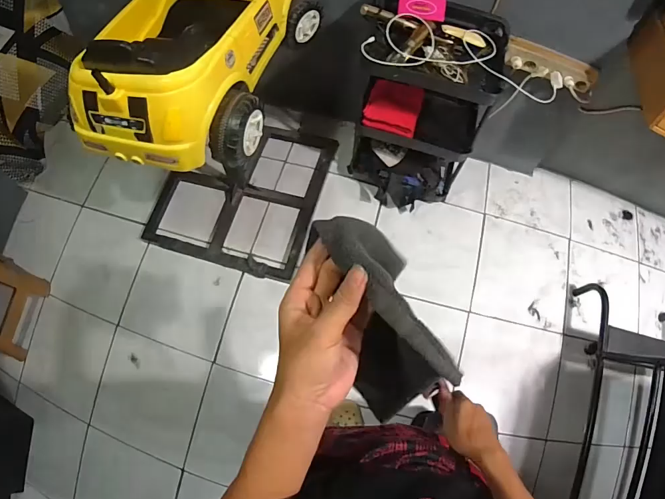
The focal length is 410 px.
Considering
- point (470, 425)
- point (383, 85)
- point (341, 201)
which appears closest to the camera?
point (470, 425)

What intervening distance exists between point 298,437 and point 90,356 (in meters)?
1.317

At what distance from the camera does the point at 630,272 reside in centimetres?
137.6

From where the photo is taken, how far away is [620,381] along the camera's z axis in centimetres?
124.9

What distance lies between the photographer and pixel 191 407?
1220 millimetres

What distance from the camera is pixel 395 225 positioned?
56.96 inches

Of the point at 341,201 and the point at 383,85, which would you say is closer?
the point at 383,85

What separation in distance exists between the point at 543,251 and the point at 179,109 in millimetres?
1339

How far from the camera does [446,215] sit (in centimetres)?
143.7

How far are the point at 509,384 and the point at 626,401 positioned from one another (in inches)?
21.50

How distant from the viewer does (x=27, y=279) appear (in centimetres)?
131.7

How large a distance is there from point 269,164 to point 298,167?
117 mm

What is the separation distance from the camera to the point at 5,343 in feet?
4.101

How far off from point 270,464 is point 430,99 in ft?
3.790

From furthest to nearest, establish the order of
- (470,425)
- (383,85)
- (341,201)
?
(341,201), (383,85), (470,425)

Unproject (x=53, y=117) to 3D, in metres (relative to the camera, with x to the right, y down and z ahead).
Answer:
(-1.361, -0.637, 1.563)

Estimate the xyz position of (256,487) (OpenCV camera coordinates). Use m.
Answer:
(-0.067, 0.203, 0.301)

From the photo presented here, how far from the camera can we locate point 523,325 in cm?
129.7

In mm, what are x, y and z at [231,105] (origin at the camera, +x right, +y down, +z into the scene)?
(-192, -271, 722)

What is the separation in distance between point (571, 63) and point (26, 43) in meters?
2.132

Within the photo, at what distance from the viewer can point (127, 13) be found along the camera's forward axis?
74.8 cm

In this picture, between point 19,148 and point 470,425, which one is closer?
point 470,425
